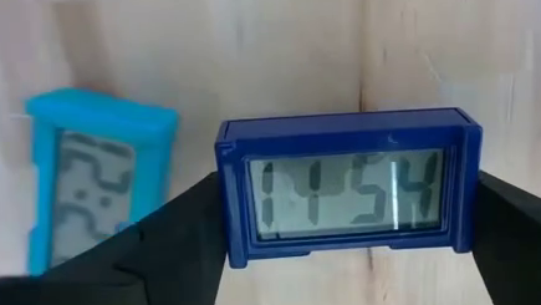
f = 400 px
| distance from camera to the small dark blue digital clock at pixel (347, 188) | 9.8 cm |
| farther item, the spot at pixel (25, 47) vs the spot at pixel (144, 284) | The spot at pixel (25, 47) |
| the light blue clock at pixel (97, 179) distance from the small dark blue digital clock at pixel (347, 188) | 7.1 cm |
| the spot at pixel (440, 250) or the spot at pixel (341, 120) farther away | The spot at pixel (440, 250) |
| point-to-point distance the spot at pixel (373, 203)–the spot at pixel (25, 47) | 11.0 cm |
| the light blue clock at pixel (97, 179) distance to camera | 12.1 cm |
